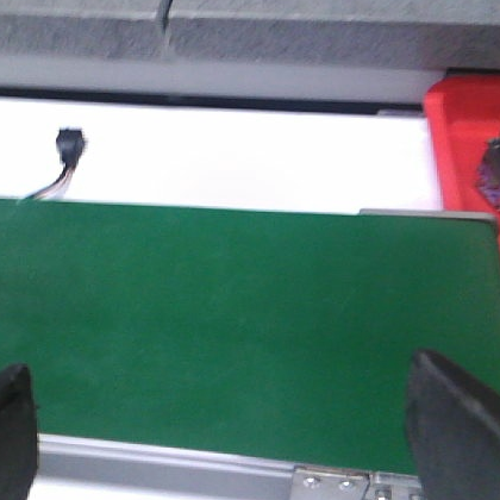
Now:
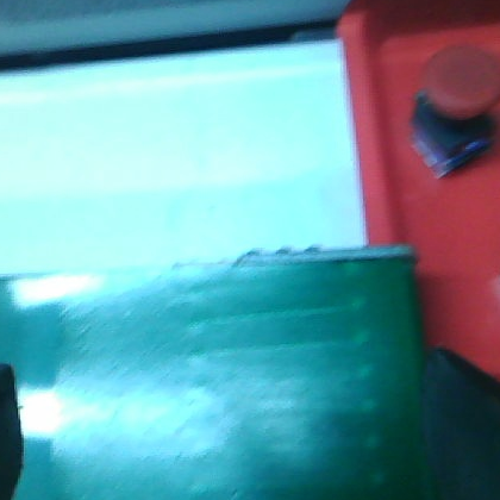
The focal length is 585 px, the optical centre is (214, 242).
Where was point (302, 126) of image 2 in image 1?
[385, 169]
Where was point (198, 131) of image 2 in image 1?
[299, 162]
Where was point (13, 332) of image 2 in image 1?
[170, 240]
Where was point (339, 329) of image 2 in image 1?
[445, 263]
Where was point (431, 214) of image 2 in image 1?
hidden
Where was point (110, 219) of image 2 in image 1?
hidden
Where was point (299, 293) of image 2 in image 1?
[411, 237]
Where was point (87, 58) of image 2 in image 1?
[210, 105]
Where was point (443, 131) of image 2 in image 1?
out of view
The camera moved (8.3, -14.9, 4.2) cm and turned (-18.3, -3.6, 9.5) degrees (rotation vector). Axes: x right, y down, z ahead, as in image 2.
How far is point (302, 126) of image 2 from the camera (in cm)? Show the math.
In image 1: (385, 169)
Lens distortion: small
Corrected for the turn = (385, 169) rotated by (18.3, 3.6, -9.5) degrees = (414, -75)
Shift in y = -75 - 126 = -201 px
Pixels from centre = -75 - 242 = -317 px
Depth = (focal length × move down - pixels from centre × move ahead) / shift = (585 × (-14.9) - (-317) × 4.2) / (-201) = (-8716.5 - (-1331.4)) / (-201) = -7385.1 / (-201) = 36.7 cm
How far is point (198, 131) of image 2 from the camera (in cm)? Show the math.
In image 1: (299, 162)
Lens distortion: small
Corrected for the turn = (299, 162) rotated by (18.3, 3.6, -9.5) degrees = (315, -64)
Shift in y = -64 - 131 = -195 px
Pixels from centre = -64 - 242 = -306 px
Depth = (focal length × move down - pixels from centre × move ahead) / shift = (585 × (-14.9) - (-306) × 4.2) / (-195) = (-8716.5 - (-1285.2)) / (-195) = -7431.3 / (-195) = 38.1 cm
